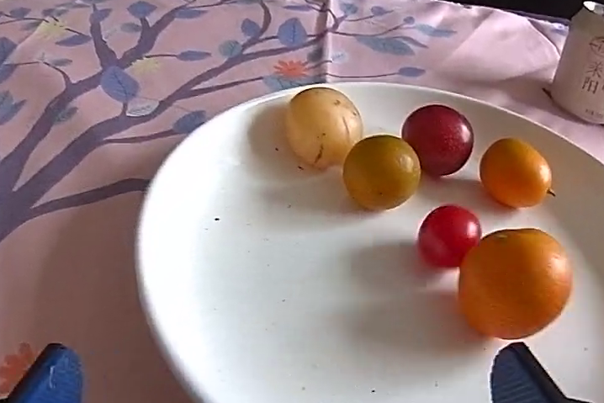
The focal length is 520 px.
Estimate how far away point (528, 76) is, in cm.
41.7
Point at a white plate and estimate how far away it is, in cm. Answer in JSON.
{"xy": [294, 309], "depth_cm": 20.4}
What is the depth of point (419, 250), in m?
0.225
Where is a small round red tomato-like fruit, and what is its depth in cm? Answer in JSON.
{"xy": [448, 229], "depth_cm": 21.4}
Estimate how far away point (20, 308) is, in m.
0.197
